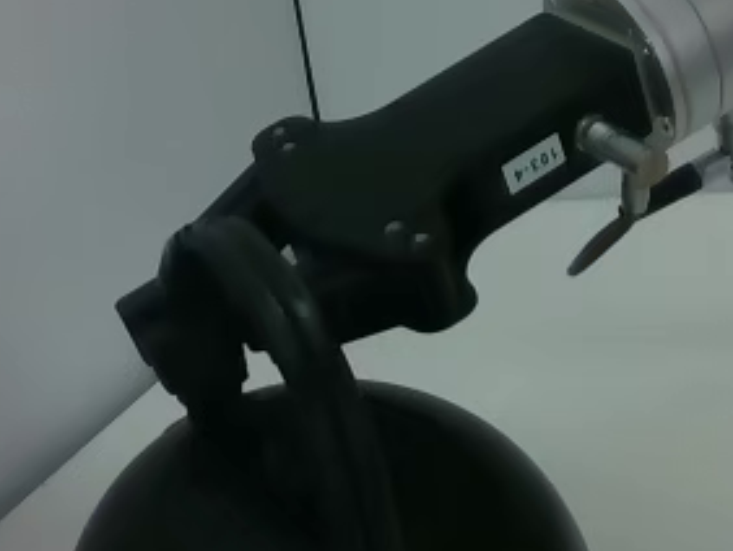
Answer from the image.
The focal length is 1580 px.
Question: Estimate how far from the lens the spot at <625, 71> is.
(a) 4.111m (b) 1.873m (c) 0.389m (d) 0.854m
Answer: c

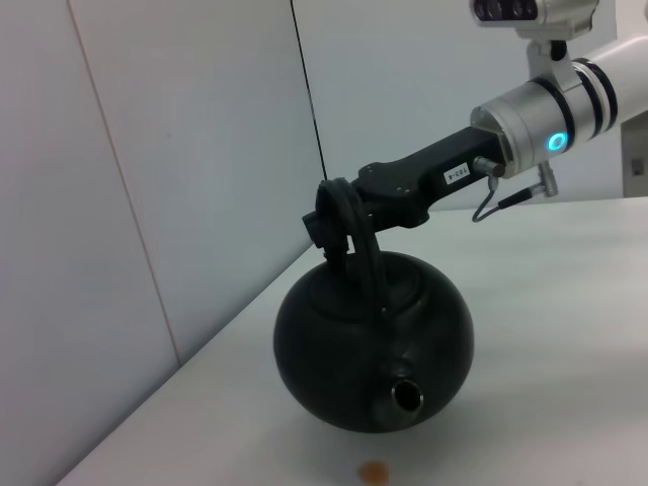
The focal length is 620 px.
Question: Estimate how far from the lens the white table at <567, 335> is.
(a) 0.510m (b) 0.215m (c) 0.331m (d) 0.140m
Answer: a

